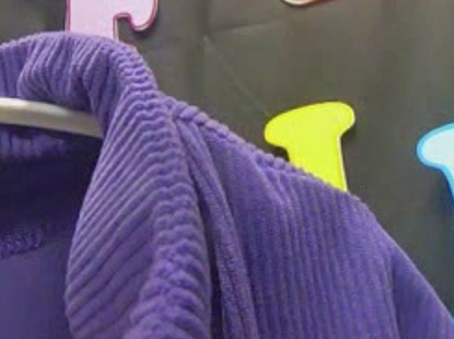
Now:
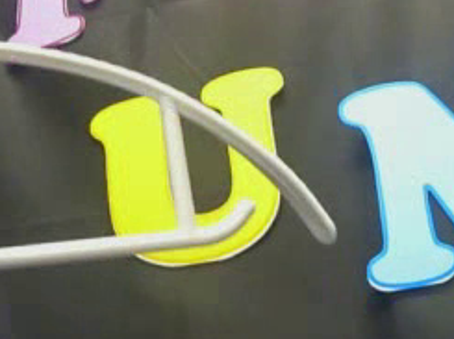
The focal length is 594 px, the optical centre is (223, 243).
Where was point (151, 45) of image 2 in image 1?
[209, 77]
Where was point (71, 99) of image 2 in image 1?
hidden
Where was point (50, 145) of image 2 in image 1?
hidden
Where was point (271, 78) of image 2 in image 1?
[341, 114]
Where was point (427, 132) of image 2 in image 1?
out of view
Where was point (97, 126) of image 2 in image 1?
hidden
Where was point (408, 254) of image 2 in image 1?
out of view
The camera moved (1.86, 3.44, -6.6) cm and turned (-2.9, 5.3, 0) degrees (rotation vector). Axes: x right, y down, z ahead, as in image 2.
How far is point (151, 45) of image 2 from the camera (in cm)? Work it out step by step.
Same point in image 1: (209, 77)
Lens distortion: too large to triangulate
Estimated depth ≈ 89.0 cm
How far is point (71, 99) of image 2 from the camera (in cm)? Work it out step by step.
Same point in image 1: hidden, so can't triangulate
Estimated depth ≈ 92.6 cm
